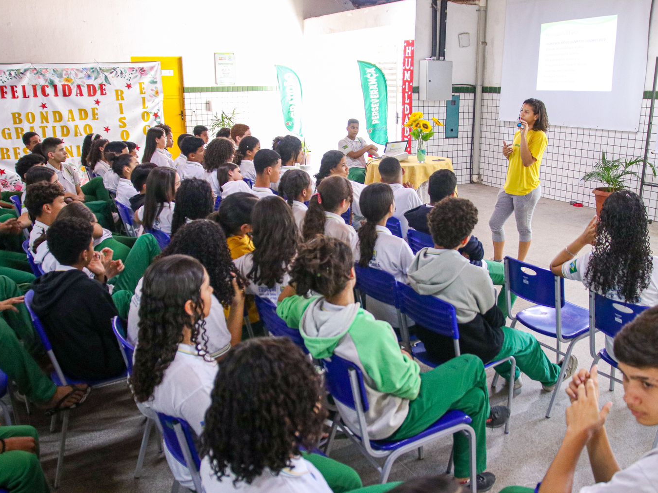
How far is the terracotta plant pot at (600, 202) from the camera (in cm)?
664.1
